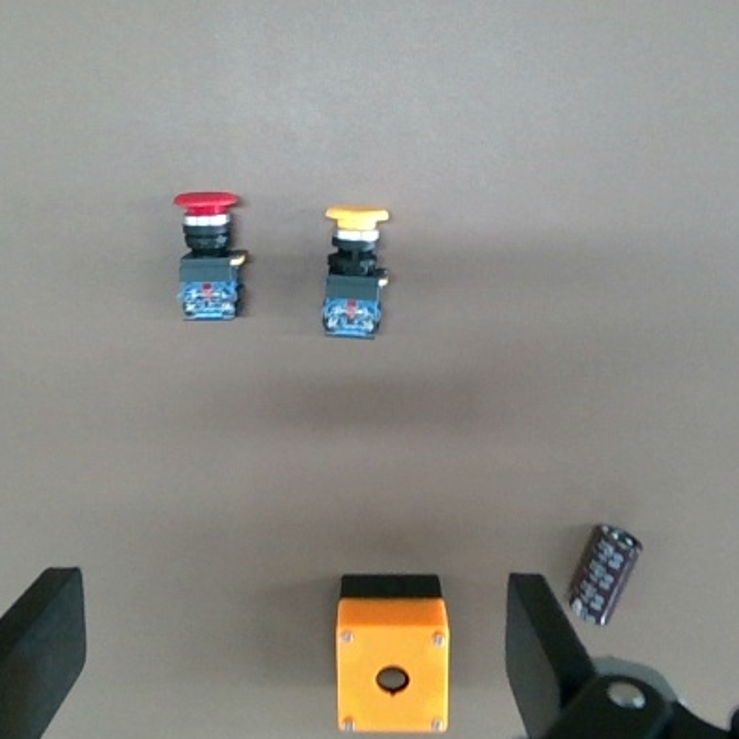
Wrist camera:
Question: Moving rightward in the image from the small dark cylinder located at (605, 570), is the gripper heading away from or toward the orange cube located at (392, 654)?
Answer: away from

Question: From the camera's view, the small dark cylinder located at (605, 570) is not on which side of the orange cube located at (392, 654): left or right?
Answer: left

